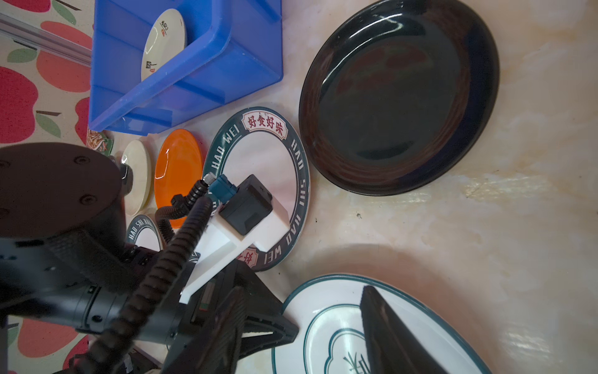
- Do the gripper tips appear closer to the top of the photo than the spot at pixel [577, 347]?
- Yes.
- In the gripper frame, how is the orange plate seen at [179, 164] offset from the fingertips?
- In the end effector's frame, the offset from the fingertips to the orange plate seen at [179, 164] is 20.5cm left, 5.2cm down and 27.0cm forward.
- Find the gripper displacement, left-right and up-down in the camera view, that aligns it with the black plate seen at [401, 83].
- You point straight at the black plate seen at [401, 83] after moving 8.5cm right and 7.5cm up.
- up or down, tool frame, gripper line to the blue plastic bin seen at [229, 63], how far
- In the eye-in-hand camera, the up/down gap between the gripper's aim and the blue plastic bin seen at [229, 63] is 9.0cm up.
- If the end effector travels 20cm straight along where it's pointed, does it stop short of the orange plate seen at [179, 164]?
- Yes
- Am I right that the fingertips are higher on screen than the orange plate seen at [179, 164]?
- No.
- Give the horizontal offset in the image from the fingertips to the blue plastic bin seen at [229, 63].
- Seen from the wrist camera, the blue plastic bin seen at [229, 63] is offset from the fingertips by 6.9cm left.
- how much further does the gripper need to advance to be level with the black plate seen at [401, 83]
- Along the tool axis, the black plate seen at [401, 83] sits beyond the tool tip by 12.6cm.
